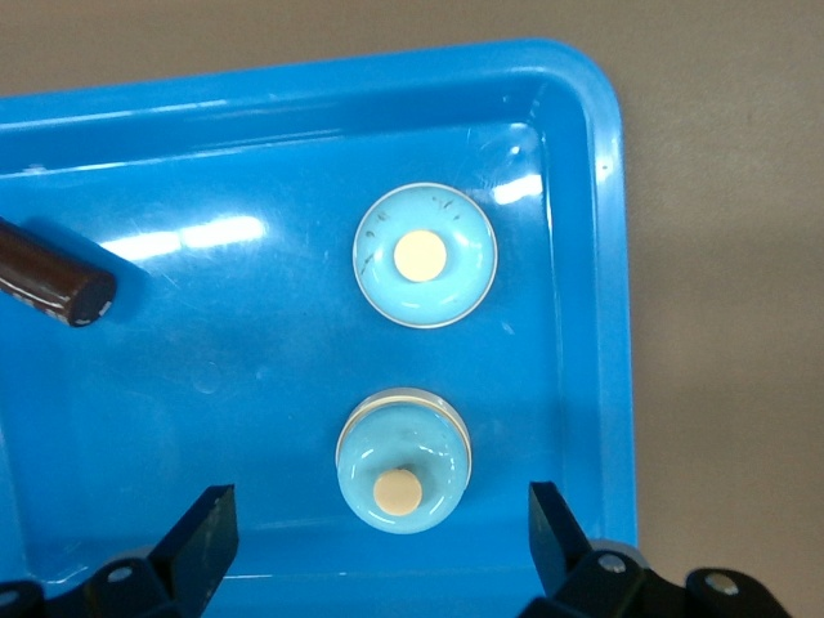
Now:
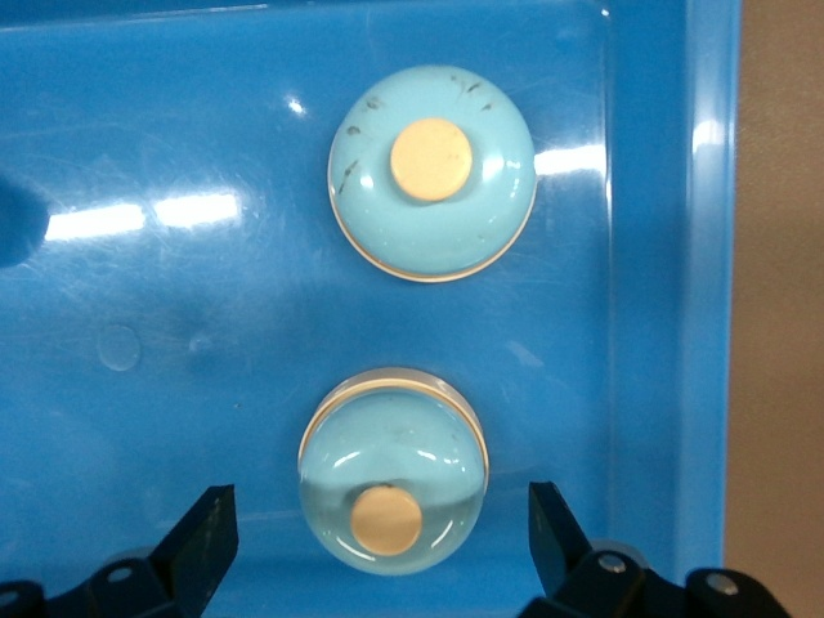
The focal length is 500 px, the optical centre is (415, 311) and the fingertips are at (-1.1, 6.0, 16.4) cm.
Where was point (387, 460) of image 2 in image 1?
[398, 452]
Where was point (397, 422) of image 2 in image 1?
[404, 426]
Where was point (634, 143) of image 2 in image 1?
[563, 218]
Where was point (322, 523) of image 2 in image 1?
[355, 498]
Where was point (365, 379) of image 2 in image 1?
[382, 396]
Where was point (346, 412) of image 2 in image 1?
[369, 420]
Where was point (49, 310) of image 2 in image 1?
[157, 351]
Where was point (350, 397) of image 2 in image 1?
[372, 409]
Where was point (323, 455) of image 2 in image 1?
[354, 450]
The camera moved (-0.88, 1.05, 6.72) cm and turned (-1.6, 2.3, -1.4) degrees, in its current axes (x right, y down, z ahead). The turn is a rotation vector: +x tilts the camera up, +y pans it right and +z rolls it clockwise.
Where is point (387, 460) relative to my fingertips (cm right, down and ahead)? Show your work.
Match in image 1: (398, 452)
Lens distortion: small
Without the rotation = (398, 452) rotated by (1.6, -2.3, 1.4) degrees = (375, 437)
Shift in y = 437 - 460 = -23 px
Pixels from centre = 437 - 311 = 126 px
Depth = (focal length · move down - pixels from centre · move ahead) / shift = (500 · 1.05 - 126 · 6.72) / (-23) = (525 - 846.72) / (-23) = -321.72 / (-23) = 14.0 cm
Right of the camera = (x - centre x) · depth / focal length = (387 - 415) · 14.0 / 500 = -0.8 cm
Down from the camera = (y - centre y) · depth / focal length = (460 - 311) · 14.0 / 500 = 4.2 cm
Offset = (right, down, depth) - fingertips = (-0.8, 4.2, 14.0) - (-1.1, 6.0, 16.4) = (0.3, -1.8, -2.4) cm
Would closing now pinch that exact spot? no
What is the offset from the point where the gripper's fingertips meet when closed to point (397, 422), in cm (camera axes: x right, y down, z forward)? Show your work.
Match in image 1: (404, 426)
Lens distortion: small, but there's too little parallax to triangulate reliably
Depth ≈ 14.4 cm
Right of the camera = (x - centre x) · depth / focal length = (397 - 415) · 14.4 / 500 = -0.5 cm
Down from the camera = (y - centre y) · depth / focal length = (422 - 311) · 14.4 / 500 = 3.2 cm
Offset = (right, down, depth) - fingertips = (-0.5, 3.2, 14.4) - (-1.1, 6.0, 16.4) = (0.6, -2.8, -2.0) cm
Would closing now pinch that exact spot? no
